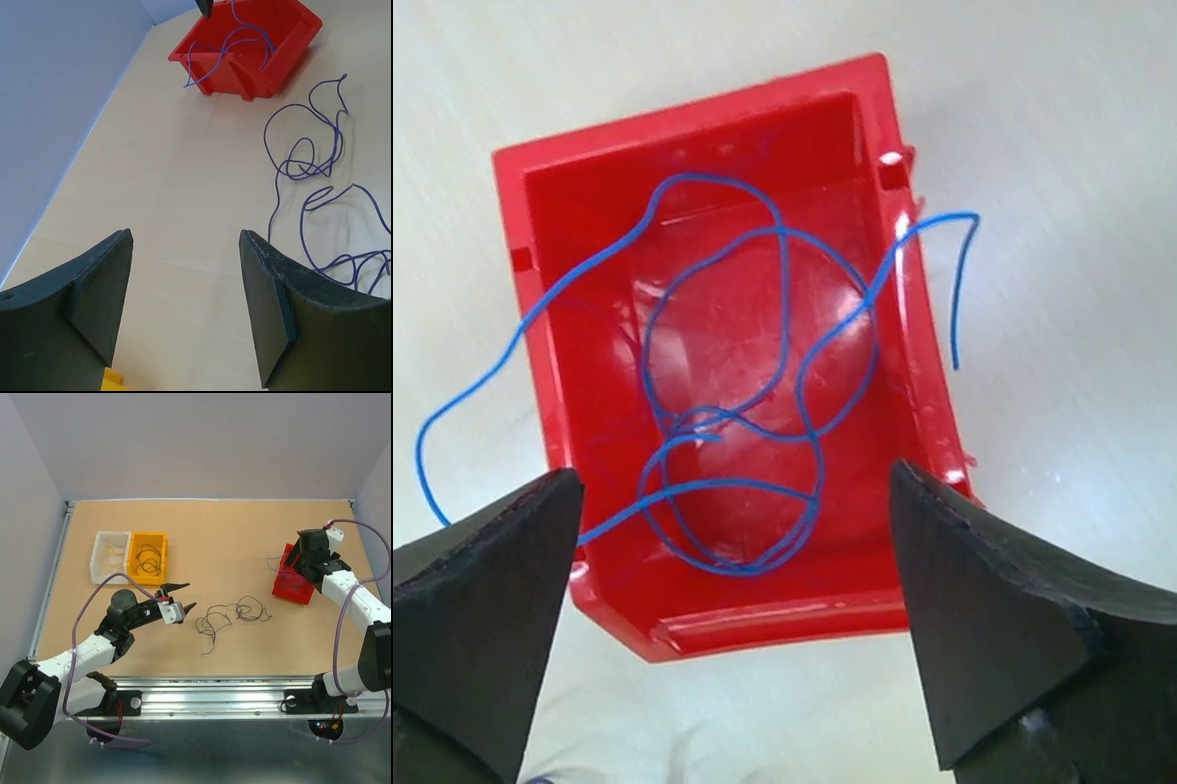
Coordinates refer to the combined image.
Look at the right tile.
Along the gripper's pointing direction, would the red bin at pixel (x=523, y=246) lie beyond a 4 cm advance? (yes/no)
yes

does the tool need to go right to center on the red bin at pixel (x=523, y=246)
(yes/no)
no

